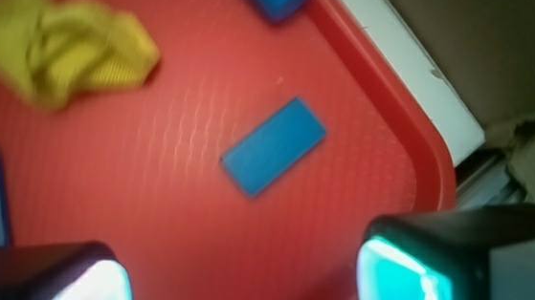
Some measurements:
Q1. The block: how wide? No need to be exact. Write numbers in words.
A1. three centimetres

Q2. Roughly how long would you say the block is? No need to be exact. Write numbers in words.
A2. six centimetres

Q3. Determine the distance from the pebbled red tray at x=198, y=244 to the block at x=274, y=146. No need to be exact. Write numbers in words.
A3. eight centimetres

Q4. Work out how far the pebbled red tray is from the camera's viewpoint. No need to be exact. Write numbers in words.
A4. nineteen centimetres

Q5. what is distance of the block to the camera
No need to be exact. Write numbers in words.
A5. nineteen centimetres

